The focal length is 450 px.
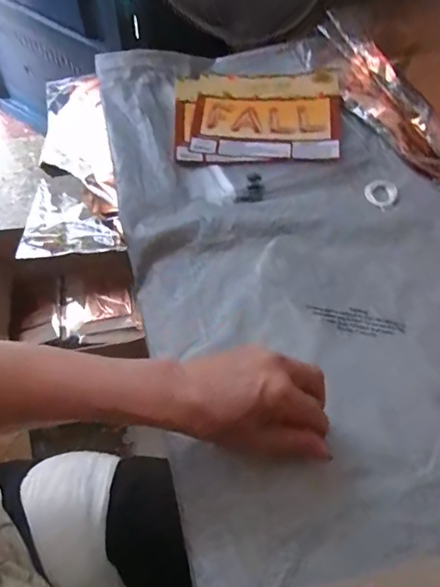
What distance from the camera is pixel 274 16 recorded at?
3.066ft

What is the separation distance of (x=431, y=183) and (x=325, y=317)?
23.5cm

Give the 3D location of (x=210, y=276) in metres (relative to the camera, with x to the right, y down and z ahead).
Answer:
(-0.011, -0.018, 0.495)

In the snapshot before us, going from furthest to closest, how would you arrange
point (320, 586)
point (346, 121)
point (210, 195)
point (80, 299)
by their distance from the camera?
point (80, 299)
point (346, 121)
point (210, 195)
point (320, 586)

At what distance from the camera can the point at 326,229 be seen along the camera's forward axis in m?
0.51

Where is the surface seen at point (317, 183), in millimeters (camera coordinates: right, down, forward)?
(119, -134, 553)

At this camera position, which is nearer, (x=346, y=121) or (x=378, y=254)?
(x=378, y=254)

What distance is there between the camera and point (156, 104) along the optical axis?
614 mm

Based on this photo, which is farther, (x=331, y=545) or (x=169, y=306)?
(x=169, y=306)

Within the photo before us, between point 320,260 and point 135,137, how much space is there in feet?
0.94

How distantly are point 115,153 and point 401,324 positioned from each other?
0.39 meters

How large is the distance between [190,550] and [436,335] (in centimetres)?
30.3

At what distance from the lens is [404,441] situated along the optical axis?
0.40m

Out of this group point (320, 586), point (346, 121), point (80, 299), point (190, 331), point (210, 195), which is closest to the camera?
point (320, 586)

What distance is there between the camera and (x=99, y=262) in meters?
1.13

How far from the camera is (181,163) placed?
22.47 inches

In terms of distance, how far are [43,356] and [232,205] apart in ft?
0.94

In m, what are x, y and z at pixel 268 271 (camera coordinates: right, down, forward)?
(0.053, -0.024, 0.495)

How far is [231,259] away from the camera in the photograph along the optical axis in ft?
1.65

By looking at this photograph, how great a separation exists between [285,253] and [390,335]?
14.0 cm

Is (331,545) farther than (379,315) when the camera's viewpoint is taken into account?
No

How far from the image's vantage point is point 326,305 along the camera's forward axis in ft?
1.54

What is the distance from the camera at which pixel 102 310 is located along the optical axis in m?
1.14
